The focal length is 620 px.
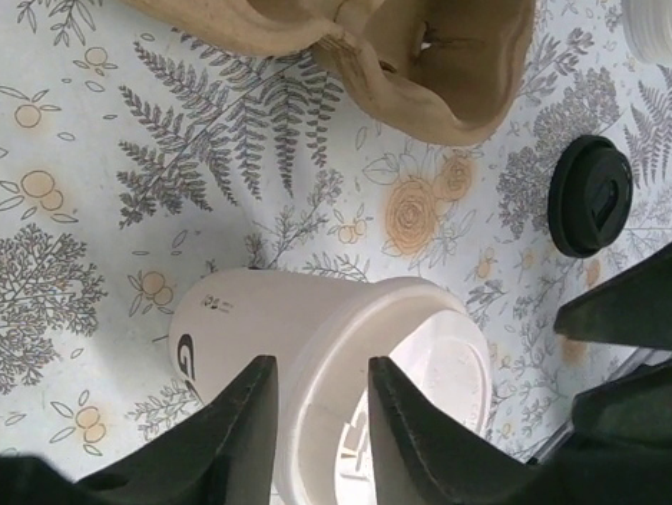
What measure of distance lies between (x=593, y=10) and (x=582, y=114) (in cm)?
6.9

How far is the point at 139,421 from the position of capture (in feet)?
0.868

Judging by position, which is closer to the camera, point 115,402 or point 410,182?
point 115,402

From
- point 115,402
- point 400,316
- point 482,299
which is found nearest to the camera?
point 400,316

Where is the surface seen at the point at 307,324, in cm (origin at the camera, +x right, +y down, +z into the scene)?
(-0.9, 2.2, 18.7)

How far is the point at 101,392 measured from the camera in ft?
0.826

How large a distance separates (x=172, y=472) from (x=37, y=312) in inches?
7.18

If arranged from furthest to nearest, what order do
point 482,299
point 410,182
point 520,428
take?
point 520,428 → point 482,299 → point 410,182

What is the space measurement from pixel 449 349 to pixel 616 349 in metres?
0.400

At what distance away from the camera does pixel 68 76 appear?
0.748ft

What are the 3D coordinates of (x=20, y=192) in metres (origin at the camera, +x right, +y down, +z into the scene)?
(-0.114, -0.021, 0.223)

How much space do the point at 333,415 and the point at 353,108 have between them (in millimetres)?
186

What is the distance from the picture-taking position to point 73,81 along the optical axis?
230 millimetres

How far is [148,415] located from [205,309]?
0.063m

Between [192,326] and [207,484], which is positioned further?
[192,326]

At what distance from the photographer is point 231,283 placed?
248 millimetres

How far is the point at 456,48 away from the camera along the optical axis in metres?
0.305

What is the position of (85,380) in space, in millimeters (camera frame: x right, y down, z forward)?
(-102, 52, 247)

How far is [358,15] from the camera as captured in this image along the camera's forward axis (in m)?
0.241

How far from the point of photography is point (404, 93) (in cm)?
25.8

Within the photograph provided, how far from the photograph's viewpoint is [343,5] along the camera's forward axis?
23.5cm

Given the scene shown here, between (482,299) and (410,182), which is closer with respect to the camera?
(410,182)

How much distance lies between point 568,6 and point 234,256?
0.290 m
